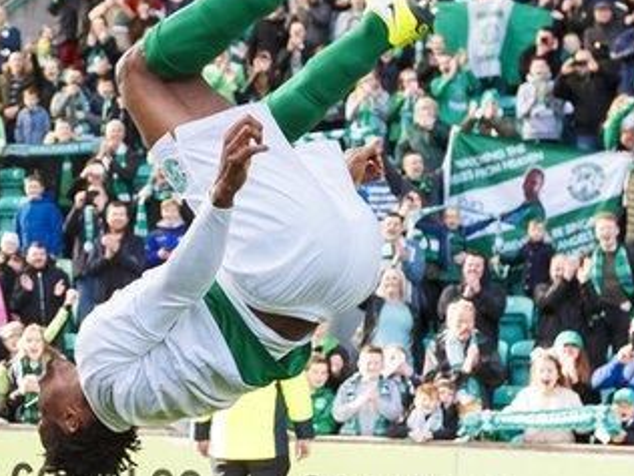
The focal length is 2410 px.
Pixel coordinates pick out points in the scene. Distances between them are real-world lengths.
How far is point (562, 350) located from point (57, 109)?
6.64 metres

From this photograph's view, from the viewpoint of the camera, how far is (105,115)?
2050 centimetres

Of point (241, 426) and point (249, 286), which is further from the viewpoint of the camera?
point (241, 426)

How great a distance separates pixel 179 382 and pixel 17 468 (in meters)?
8.64

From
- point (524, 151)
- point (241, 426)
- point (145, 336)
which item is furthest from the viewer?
point (524, 151)

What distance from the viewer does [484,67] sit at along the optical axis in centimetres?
1967

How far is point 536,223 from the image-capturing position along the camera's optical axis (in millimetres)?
17402

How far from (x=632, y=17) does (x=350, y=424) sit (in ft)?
15.6

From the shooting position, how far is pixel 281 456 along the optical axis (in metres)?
14.1

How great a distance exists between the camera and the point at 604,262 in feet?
54.6

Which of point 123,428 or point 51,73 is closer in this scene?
point 123,428

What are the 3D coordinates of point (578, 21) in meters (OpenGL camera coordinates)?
(2.09, 1.73, -19.19)

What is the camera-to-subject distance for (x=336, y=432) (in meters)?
16.0

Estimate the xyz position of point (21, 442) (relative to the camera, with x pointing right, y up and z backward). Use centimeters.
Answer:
(-199, -138, -1621)

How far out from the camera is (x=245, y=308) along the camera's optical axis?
7790mm

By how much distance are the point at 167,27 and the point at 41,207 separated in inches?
462

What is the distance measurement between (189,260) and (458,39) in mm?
12727

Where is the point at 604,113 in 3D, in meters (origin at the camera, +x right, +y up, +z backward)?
(2.20, 0.95, -18.41)

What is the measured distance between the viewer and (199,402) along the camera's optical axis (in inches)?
311

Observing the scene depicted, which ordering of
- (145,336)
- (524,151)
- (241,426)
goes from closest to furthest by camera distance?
(145,336)
(241,426)
(524,151)

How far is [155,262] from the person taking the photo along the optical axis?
716 inches

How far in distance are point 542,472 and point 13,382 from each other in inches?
176

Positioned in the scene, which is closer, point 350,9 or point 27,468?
point 27,468
